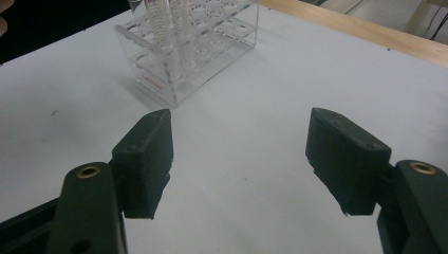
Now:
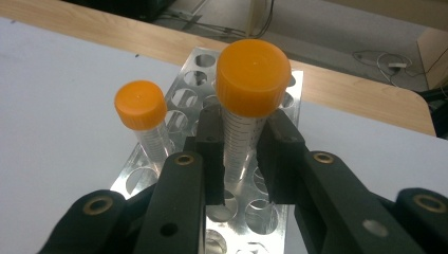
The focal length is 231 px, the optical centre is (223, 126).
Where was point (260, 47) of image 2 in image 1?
moved
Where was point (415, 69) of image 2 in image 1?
out of view
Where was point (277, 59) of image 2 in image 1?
moved
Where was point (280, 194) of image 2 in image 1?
on the gripper
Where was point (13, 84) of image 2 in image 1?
[286, 55]
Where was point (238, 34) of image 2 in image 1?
hidden
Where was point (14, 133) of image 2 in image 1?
[302, 93]
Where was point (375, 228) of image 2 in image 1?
on the gripper
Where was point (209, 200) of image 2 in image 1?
on the gripper
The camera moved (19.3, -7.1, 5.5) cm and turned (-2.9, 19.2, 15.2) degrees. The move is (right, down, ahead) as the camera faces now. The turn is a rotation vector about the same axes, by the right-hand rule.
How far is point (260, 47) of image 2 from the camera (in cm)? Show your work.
Same point in image 1: it moved, so can't triangulate
Depth by eye ~ 6.1 cm
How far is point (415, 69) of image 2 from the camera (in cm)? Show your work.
Same point in image 1: out of view, so can't triangulate
Depth by eye ~ 147.7 cm
